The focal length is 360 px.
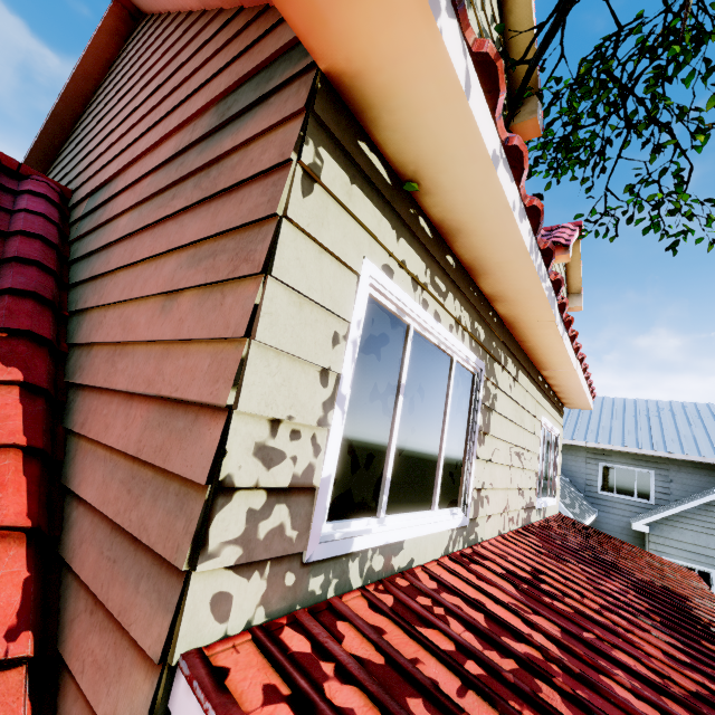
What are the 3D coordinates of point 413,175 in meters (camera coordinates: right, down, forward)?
(0.32, -1.02, 2.01)

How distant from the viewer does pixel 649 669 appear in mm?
2037

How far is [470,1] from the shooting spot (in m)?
2.91

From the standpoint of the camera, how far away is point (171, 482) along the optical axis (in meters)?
1.28

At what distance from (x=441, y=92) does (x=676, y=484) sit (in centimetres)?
1980

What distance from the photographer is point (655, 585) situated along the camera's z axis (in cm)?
398

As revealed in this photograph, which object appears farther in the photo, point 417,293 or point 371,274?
point 417,293

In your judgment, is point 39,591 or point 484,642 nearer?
point 39,591

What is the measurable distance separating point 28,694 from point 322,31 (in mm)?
2623

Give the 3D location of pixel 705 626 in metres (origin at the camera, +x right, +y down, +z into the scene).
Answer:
(3.11, 2.40, 3.20)

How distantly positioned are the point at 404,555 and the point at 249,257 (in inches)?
74.5

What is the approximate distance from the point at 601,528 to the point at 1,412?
20409mm

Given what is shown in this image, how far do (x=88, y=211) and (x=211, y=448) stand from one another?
3214mm

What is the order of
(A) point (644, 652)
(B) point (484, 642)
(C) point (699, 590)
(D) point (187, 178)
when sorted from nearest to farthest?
(B) point (484, 642) < (D) point (187, 178) < (A) point (644, 652) < (C) point (699, 590)

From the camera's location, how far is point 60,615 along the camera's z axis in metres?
1.44

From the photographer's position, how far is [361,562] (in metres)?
1.80

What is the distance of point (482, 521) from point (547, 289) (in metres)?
2.19

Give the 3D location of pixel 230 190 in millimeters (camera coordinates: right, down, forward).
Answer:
(-594, -783, 1676)

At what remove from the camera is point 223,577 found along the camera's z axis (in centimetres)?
118

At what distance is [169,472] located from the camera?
4.29 ft

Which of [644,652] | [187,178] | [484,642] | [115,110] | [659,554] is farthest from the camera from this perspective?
[659,554]

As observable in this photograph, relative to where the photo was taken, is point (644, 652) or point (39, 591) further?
point (644, 652)

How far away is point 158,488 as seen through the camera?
4.29 feet
